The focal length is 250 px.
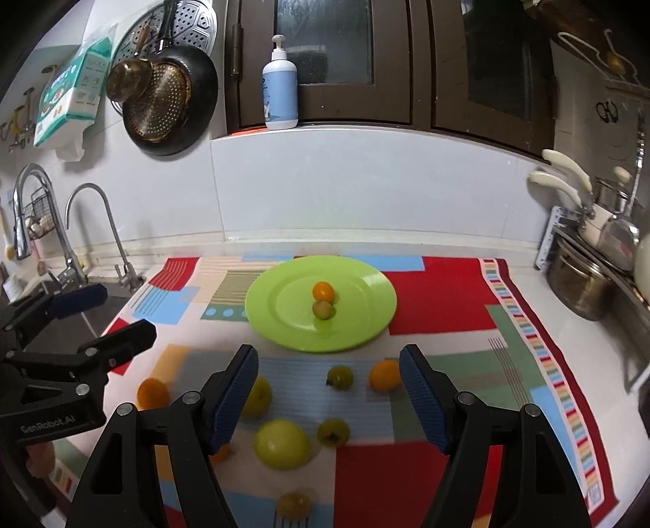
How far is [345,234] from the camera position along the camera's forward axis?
464 mm

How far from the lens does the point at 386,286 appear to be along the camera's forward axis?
1.227 ft

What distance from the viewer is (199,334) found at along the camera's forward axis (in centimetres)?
31.5

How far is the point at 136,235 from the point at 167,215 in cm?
12.9

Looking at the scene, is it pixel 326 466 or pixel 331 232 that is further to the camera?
pixel 331 232

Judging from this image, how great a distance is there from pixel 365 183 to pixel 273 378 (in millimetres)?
340

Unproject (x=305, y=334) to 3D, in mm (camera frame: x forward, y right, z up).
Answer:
(310, -29, -69)

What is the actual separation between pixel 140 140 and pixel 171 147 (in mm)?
74

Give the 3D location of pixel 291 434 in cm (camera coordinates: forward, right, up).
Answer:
(17.1, -3.0, -12.4)

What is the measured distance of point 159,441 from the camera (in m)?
0.06

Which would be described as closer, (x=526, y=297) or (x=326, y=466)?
(x=326, y=466)

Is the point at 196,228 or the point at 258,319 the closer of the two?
the point at 258,319

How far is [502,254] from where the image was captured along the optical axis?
451 mm

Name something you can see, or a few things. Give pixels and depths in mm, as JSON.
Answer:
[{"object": "green plate", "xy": [365, 329], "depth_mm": 307}, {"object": "large yellow-green fruit", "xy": [282, 444], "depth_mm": 163}, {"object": "small green fruit", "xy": [323, 310], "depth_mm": 333}, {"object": "soap bottle", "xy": [280, 87], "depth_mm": 321}, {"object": "mat", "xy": [446, 309], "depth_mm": 354}]

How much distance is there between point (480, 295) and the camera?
377 mm

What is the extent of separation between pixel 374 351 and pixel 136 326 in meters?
0.26

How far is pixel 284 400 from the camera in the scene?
0.785ft

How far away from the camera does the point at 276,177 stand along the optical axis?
408mm
